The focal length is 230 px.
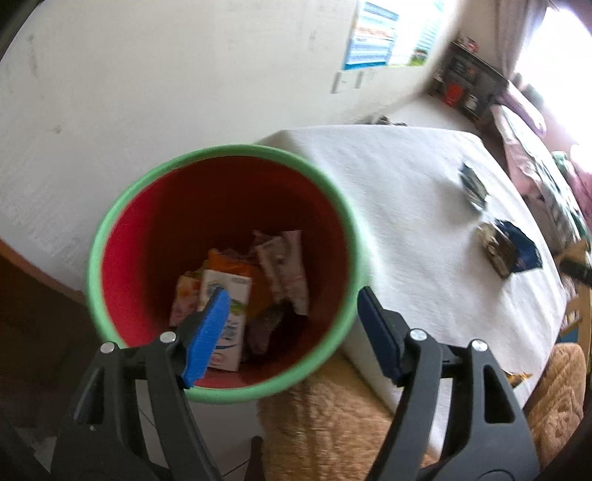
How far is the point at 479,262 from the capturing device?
0.232 metres

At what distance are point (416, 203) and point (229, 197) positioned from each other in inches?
9.49

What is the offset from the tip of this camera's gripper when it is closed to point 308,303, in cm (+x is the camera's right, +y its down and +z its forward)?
(1.8, 5.5, 15.1)

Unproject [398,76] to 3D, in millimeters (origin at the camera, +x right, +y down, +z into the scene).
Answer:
(611, -919, 1000)

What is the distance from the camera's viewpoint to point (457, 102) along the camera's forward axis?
171.0cm

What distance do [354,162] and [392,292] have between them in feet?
0.568

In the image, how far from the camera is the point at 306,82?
56.5 cm

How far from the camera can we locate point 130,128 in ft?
0.967

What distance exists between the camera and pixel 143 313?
0.669 ft

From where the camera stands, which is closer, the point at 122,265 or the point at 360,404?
the point at 360,404

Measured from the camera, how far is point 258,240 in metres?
0.333

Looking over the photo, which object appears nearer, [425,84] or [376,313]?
[376,313]

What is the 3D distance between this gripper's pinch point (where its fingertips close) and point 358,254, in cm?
7.5

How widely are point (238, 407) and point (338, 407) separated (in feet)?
1.611

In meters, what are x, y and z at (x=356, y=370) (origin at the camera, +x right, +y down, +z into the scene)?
(0.059, 0.130, 0.182)

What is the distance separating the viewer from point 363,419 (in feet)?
0.456

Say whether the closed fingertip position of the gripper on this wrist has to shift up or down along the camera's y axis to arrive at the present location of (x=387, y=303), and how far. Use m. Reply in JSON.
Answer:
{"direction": "down", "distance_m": 0.031}

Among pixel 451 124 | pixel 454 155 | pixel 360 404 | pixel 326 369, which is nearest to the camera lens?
pixel 360 404

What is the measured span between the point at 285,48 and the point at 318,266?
50.7 cm

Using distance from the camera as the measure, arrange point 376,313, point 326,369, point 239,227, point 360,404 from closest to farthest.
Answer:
1. point 376,313
2. point 360,404
3. point 326,369
4. point 239,227

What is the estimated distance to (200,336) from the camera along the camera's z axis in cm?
7.6

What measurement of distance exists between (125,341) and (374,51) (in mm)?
1078

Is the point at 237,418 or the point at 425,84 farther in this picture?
the point at 425,84

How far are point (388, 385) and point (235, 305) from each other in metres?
0.176

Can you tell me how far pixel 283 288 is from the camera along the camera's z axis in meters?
0.298

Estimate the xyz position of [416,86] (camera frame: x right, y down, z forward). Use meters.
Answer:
(0.985, -1.187, 1.367)

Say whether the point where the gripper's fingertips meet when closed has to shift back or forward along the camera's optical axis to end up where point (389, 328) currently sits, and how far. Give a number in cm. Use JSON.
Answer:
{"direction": "back", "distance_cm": 5.4}
